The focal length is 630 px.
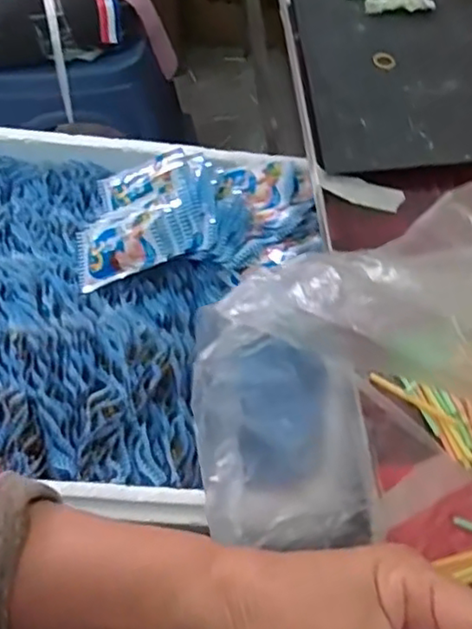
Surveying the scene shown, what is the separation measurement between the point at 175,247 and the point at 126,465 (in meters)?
0.211

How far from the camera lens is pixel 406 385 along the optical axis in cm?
39.1

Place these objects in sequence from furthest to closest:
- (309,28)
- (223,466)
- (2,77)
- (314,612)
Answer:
1. (2,77)
2. (309,28)
3. (223,466)
4. (314,612)

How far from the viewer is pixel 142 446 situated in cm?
57.1

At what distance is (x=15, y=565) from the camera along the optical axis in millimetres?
295

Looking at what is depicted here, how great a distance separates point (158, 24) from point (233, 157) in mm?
412

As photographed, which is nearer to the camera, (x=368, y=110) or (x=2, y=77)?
(x=368, y=110)

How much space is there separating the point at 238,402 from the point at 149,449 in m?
0.214

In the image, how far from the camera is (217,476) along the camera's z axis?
1.226ft

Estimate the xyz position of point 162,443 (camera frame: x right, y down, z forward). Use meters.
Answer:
(-0.062, 0.114, 0.576)

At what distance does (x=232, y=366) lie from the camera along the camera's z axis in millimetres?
379

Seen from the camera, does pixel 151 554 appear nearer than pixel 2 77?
Yes

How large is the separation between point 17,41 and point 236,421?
2.662 ft

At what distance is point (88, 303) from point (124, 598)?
0.407 meters

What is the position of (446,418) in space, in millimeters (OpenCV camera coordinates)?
(132, 65, 380)

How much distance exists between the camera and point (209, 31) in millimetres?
1601

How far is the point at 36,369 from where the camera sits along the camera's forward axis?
607mm

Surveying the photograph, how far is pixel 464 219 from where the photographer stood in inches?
13.48

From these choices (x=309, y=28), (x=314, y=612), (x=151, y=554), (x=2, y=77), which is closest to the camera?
(x=314, y=612)

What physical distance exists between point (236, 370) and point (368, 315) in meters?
0.130

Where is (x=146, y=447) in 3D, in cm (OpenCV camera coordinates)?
(-7.5, 11.6, 57.0)

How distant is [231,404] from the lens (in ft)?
1.252

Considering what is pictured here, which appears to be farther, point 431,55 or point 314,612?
point 431,55
